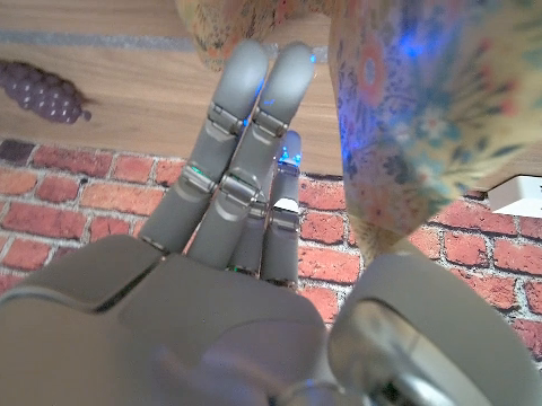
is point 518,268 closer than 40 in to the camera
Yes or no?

yes

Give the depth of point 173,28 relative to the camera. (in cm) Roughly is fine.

~30 cm

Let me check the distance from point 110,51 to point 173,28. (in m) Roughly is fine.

~0.11 m

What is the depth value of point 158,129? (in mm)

~482 mm

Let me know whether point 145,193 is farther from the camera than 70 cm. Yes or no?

no

